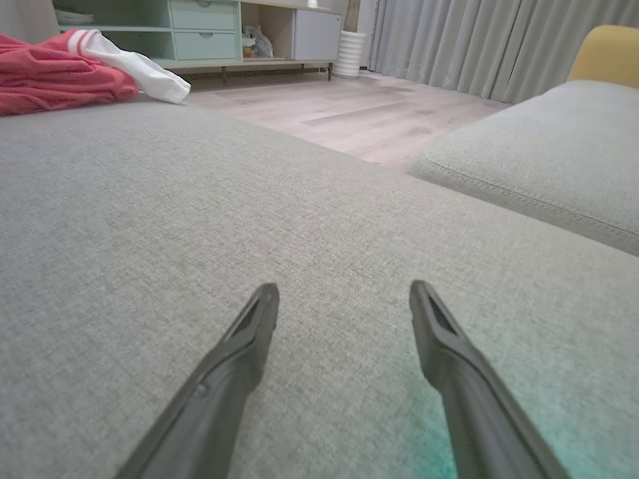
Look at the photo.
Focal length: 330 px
Which one is more distant from the lens: the low cabinet near (200, 34) or the garment near (12, 66)?
The low cabinet.
What's the range from the camera to pixel (108, 133)?
About 26.7cm.
Looking at this photo, what's the depth of pixel (223, 392)?
About 6.9cm.
Pick the nearer of pixel (239, 52) and pixel (330, 266).
Pixel (330, 266).
